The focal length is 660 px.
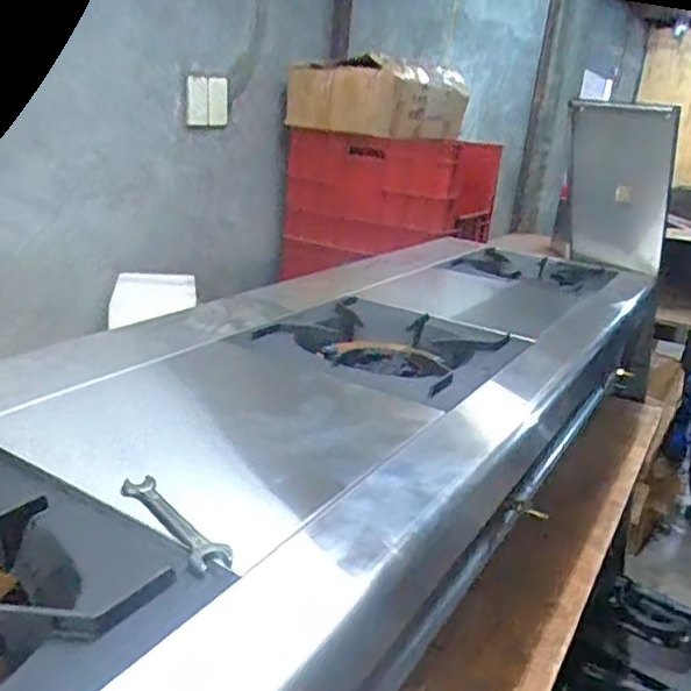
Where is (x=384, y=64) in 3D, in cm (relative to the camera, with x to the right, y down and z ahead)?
(8.9, -63.9, 150.8)

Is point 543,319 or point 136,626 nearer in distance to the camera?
point 136,626

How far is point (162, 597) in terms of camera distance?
0.38 m

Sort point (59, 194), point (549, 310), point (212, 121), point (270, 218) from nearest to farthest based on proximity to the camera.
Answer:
point (549, 310)
point (59, 194)
point (212, 121)
point (270, 218)

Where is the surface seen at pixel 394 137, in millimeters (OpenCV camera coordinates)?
(119, -499, 1592)

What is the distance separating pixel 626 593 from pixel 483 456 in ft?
3.33

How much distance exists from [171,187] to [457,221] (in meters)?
0.74

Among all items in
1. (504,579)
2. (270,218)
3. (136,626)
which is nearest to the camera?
(136,626)

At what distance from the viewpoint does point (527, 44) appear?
262.6 cm

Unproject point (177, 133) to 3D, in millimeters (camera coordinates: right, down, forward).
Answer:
(-393, -496, 1548)

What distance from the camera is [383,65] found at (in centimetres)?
149.8

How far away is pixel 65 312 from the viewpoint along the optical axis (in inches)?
54.44

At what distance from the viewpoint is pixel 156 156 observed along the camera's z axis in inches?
59.61

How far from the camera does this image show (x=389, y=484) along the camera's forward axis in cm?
51.5

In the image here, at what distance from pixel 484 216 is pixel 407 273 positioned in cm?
68.2

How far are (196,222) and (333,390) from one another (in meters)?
1.07

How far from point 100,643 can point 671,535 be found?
250.2cm

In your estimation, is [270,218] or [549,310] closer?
[549,310]

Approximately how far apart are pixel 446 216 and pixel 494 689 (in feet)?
4.12

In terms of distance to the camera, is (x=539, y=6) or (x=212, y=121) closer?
(x=212, y=121)

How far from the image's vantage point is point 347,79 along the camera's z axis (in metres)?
1.58

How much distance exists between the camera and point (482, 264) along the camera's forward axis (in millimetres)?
1345

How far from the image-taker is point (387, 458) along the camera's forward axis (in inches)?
21.54
